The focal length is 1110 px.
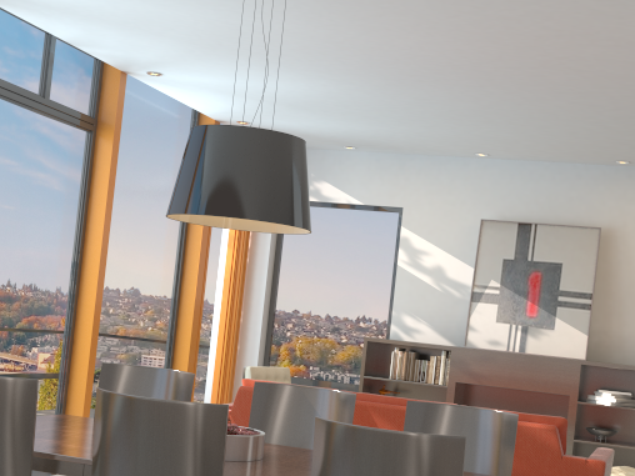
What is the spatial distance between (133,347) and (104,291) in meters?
0.81

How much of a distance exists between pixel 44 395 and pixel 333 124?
3766 mm

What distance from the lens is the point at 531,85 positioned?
818 centimetres

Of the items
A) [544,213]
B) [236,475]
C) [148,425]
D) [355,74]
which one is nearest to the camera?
[148,425]

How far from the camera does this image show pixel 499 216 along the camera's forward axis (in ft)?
37.8

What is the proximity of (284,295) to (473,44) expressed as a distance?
5.53 m

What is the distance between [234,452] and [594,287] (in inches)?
295

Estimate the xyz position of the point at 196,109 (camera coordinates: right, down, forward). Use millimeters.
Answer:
(-1142, -1215, 10572)

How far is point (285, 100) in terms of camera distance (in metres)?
9.70

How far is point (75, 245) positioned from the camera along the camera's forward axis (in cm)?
907

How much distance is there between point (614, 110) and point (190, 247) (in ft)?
14.3

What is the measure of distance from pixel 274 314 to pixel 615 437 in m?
3.87

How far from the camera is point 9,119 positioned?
8084mm

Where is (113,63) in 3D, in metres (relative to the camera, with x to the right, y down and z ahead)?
(-1.63, -1.39, 8.93)

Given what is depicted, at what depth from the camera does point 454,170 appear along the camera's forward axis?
461 inches

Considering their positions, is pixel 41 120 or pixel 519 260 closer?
pixel 41 120

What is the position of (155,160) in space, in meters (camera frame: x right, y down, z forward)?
(-1.50, -0.71, 10.32)

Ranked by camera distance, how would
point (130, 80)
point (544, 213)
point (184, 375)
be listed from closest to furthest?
point (184, 375) → point (130, 80) → point (544, 213)

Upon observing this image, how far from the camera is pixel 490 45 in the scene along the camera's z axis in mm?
7206

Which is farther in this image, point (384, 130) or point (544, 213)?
point (544, 213)

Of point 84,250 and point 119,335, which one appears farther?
point 119,335

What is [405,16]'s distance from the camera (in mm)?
6764

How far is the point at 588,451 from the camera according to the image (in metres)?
10.9
